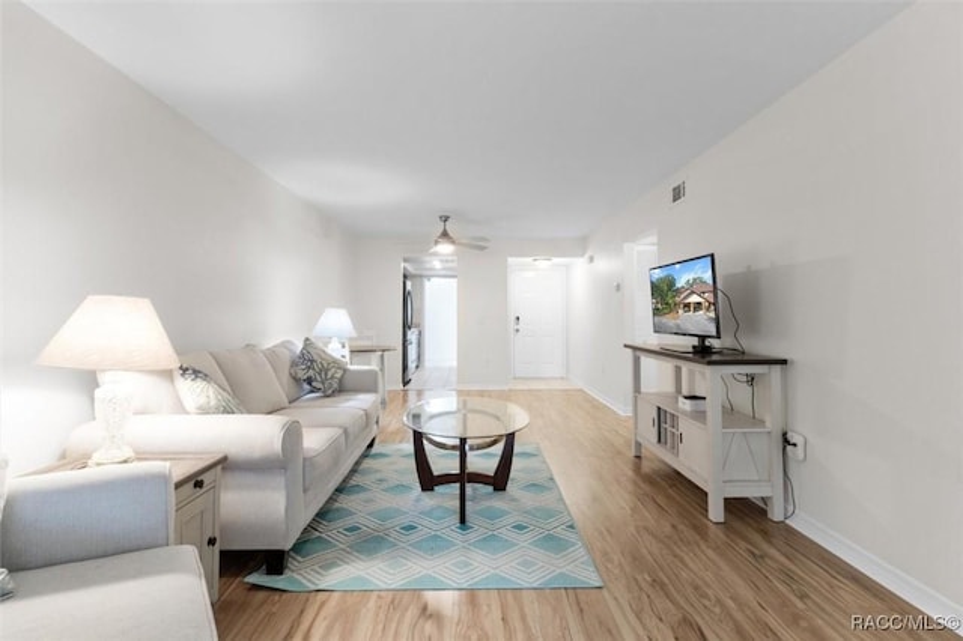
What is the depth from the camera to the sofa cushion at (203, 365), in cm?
251.2
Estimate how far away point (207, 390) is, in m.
2.12
